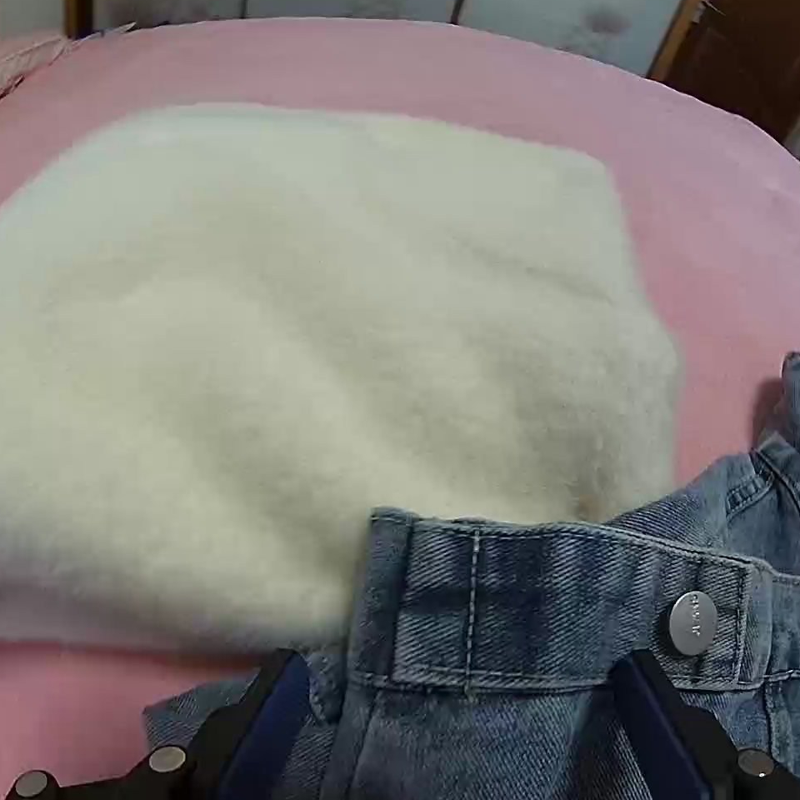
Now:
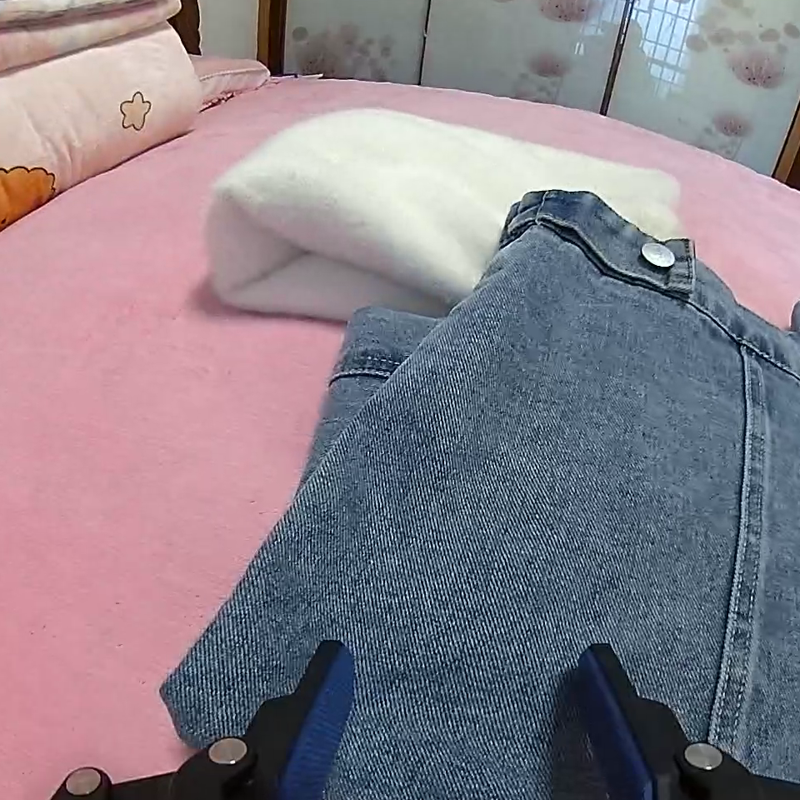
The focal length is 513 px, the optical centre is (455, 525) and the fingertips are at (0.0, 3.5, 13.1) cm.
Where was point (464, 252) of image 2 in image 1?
[285, 547]
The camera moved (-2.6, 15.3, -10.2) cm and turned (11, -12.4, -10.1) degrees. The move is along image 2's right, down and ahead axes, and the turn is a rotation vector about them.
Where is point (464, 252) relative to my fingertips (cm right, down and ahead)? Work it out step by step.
In image 1: (285, 547)
Lens distortion: too large to triangulate
Depth ≈ 21.6 cm
Right of the camera ≈ 0.4 cm
Down from the camera ≈ -12.8 cm
From the fingertips = (right, down, depth) − fingertips = (0.4, -12.8, 21.6) − (0.0, 3.5, 13.1) = (0.4, -16.3, 8.5) cm
If I closed now, would that point be between the fingertips? no
